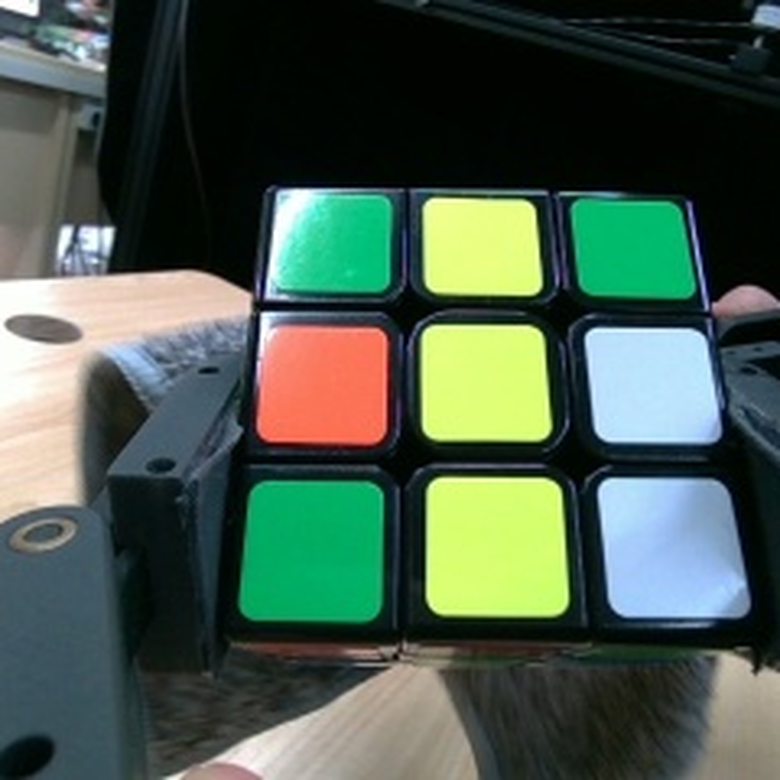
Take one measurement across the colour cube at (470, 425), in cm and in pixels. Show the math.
Real span: about 6.2 cm
Opposite edges: (242, 425), (726, 425)
Span in pixels = 726 - 242 = 484 px
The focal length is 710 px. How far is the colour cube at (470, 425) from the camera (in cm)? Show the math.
Distance = focal length * real span / span in pixels = 710 * 6.2 / 484 = 9.1 cm
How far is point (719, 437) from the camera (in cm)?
8.9
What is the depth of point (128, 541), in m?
0.075
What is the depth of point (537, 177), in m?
1.213
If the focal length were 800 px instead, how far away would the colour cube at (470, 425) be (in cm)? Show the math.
Distance = focal length * real span / span in pixels = 800 * 6.2 / 484 = 10.2 cm
